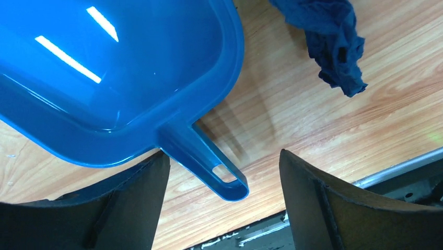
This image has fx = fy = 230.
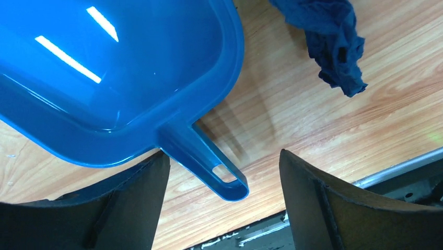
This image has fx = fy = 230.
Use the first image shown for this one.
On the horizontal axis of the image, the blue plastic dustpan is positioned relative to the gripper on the left.
